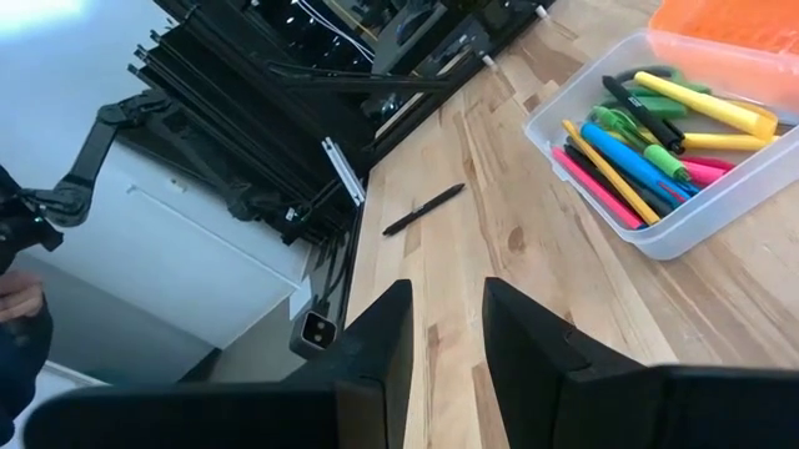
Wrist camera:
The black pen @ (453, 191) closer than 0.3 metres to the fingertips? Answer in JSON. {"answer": false}
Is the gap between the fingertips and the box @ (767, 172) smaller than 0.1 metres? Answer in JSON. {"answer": false}
